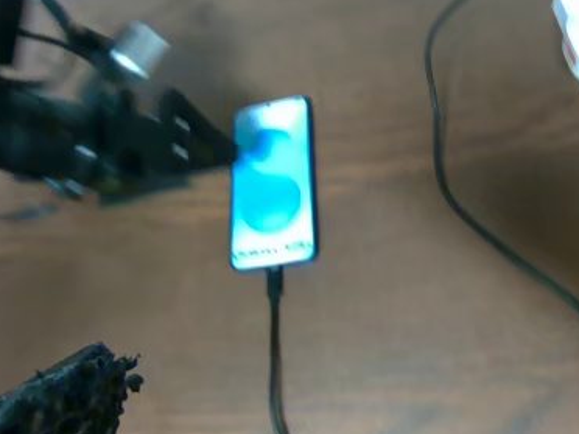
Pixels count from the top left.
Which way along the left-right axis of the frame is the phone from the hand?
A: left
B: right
A
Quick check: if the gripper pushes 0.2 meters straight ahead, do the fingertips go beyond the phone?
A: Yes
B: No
B
